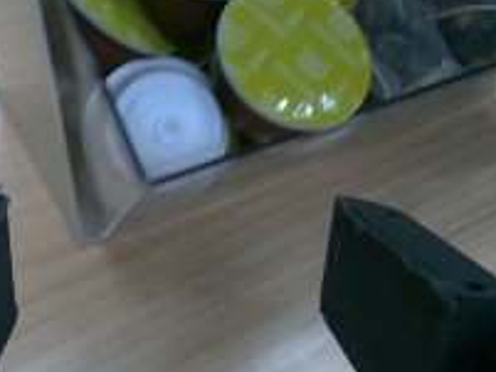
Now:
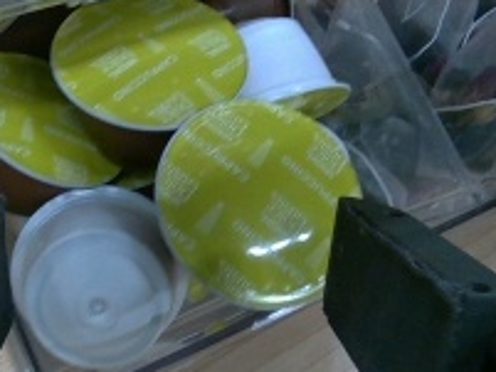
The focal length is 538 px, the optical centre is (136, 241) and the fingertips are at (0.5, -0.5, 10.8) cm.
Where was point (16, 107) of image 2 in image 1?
out of view
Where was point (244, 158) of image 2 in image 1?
[283, 19]
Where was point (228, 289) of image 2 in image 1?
[272, 110]
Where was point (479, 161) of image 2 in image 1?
[458, 60]
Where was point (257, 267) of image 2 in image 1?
[294, 97]
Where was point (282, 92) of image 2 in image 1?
out of view
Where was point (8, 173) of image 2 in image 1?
[94, 35]
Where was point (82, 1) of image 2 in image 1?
out of view
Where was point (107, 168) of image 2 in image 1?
[167, 45]
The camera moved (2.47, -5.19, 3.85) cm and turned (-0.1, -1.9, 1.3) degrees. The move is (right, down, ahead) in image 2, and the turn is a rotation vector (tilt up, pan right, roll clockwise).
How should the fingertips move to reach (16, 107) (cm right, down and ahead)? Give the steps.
In image 1: out of view, so can't triangulate
Estimated depth ≈ 15.2 cm
Right of the camera = (x − centre x) × depth ÷ focal length = (16 − 136) × 15.2 ÷ 538 = -3.4 cm
Down from the camera = (y − centre y) × depth ÷ focal length = (107 − 241) × 15.2 ÷ 538 = -3.8 cm
From the fingertips = (right, down, depth) − fingertips = (-3.4, -3.8, 15.2) − (0.5, -0.5, 10.8) = (-3.9, -3.3, 4.4) cm
Is that point where the fingertips would close? no
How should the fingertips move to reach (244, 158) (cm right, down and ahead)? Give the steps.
In image 1: (283, 19)
Lens distortion: small
Corrected for the turn = (283, 19) rotated by (0.1, 1.9, -1.3) degrees = (297, 12)
Disparity in y = 12 − 158 = -146 px
Pixels from centre = 12 − 241 = -229 px
Depth = (focal length × move down − pixels from centre × move ahead) ÷ disparity = (538 × (-5.19) − (-229) × 3.85) ÷ (-146) = (-2792.22 − (-881.65)) ÷ (-146) = -1910.57 ÷ (-146) = 13.1 cm
Right of the camera = (x − centre x) × depth ÷ focal length = (244 − 136) × 13.1 ÷ 538 = 2.6 cm
Down from the camera = (y − centre y) × depth ÷ focal length = (158 − 241) × 13.1 ÷ 538 = -2.0 cm
From the fingertips = (right, down, depth) − fingertips = (2.6, -2.0, 13.1) − (0.5, -0.5, 10.8) = (2.1, -1.5, 2.3) cm
Is that point where the fingertips would close? no
